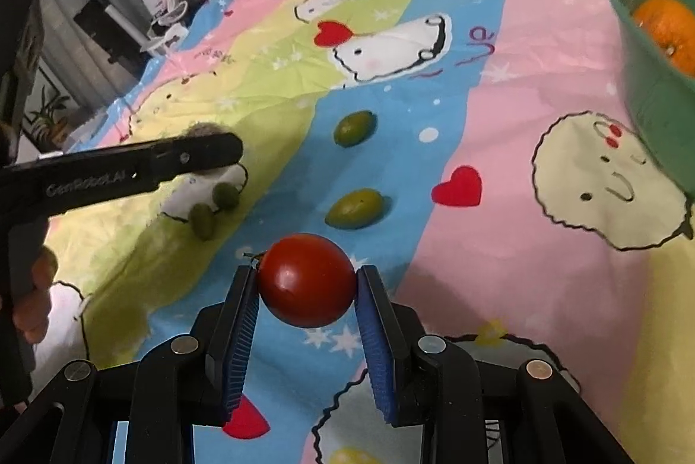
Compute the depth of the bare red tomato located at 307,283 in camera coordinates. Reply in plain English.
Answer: The bare red tomato located at 307,283 sits 11.0 cm from the camera.
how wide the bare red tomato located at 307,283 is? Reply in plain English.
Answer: Measured across, the bare red tomato located at 307,283 comes to 3.2 cm.
